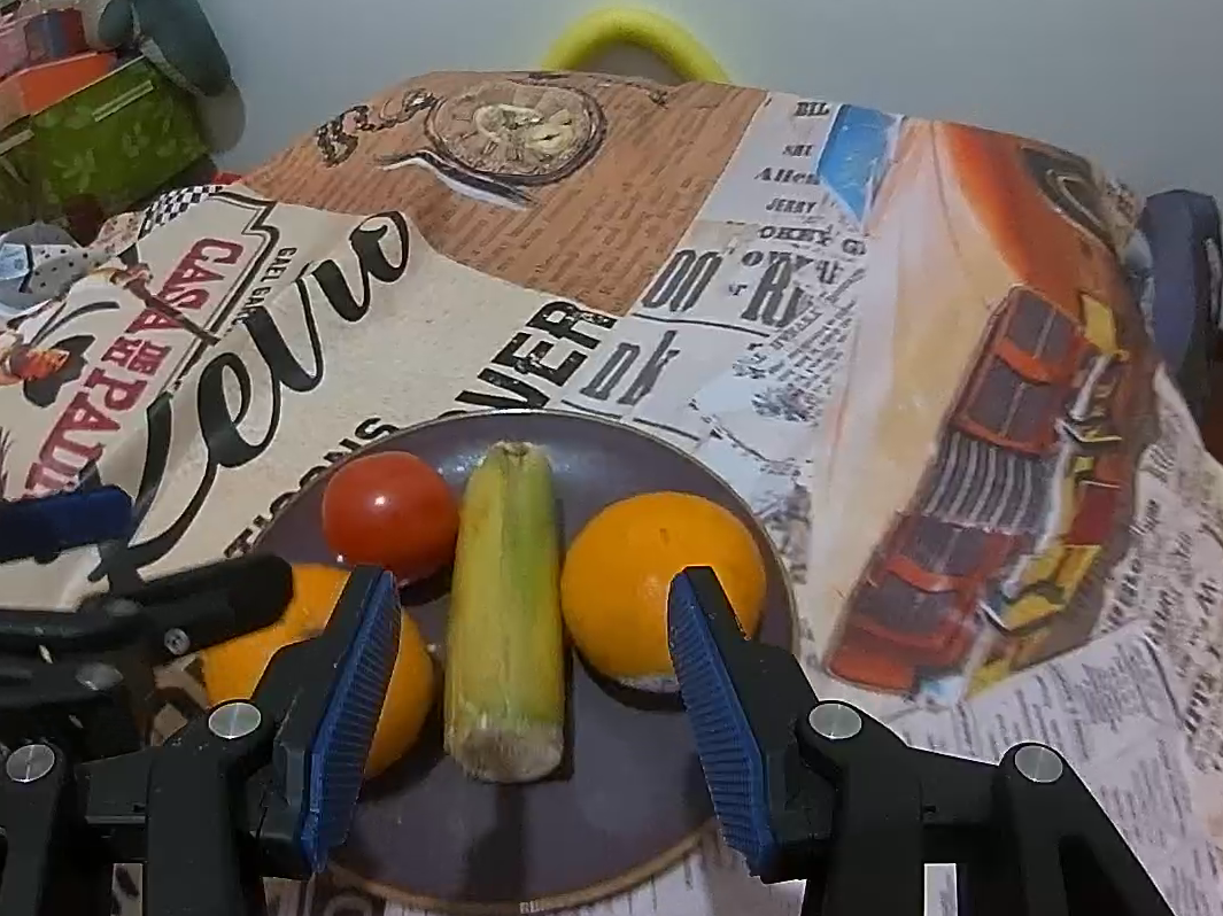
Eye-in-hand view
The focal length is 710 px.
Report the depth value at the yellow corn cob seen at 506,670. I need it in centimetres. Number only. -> 19.0
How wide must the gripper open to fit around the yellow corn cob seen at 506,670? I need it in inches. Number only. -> 1.3
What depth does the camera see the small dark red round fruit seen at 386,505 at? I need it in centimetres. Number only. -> 23.1
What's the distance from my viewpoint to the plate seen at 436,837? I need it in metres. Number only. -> 0.181
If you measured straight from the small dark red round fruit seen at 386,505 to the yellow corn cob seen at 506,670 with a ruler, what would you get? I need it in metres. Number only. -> 0.072
